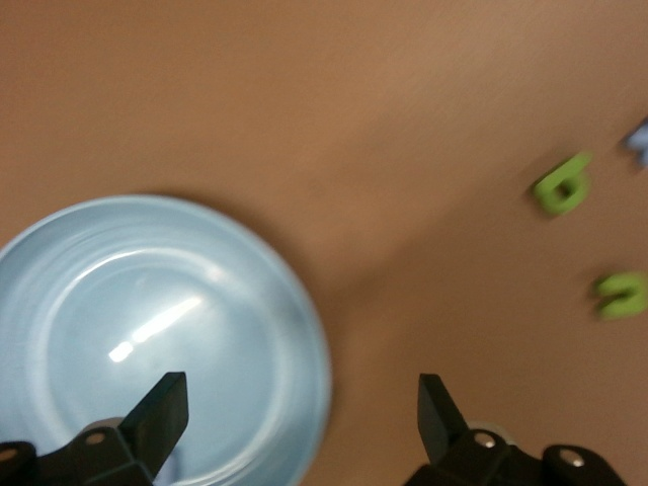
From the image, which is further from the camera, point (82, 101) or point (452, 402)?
point (82, 101)

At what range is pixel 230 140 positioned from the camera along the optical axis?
22.6cm

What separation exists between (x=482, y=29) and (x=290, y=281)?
0.181m

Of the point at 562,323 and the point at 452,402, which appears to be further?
the point at 562,323

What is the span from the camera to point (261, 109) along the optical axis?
0.739 feet

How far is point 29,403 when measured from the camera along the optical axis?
8.88 inches

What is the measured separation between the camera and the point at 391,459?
0.781 feet

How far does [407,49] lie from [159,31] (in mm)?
142

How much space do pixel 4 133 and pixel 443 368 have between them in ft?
0.956

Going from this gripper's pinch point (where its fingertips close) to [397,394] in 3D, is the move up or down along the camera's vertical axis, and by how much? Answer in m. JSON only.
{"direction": "down", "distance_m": 0.026}

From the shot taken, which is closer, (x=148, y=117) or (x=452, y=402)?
(x=452, y=402)

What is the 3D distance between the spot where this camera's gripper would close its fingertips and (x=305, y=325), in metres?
0.051

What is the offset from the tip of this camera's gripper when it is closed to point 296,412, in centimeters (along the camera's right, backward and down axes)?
(-0.7, -5.8, 3.1)

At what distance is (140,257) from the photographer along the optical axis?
22.3 centimetres

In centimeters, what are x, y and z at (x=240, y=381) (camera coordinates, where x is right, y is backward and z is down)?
(-5.1, -22.8, 7.8)

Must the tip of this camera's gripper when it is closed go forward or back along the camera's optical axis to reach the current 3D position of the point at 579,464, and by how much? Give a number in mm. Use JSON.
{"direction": "back", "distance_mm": 72}

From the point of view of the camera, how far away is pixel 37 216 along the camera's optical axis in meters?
0.228

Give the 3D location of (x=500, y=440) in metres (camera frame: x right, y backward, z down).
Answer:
(0.046, -0.104, 0.052)

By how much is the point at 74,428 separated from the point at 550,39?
358 millimetres

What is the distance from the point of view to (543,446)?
0.783 feet

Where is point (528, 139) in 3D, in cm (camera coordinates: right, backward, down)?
(11.7, -22.8, -6.3)

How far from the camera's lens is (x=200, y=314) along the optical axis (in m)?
0.227

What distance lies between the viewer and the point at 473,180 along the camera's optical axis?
0.229m

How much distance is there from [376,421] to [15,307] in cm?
21.8

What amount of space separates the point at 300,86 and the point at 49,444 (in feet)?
0.831
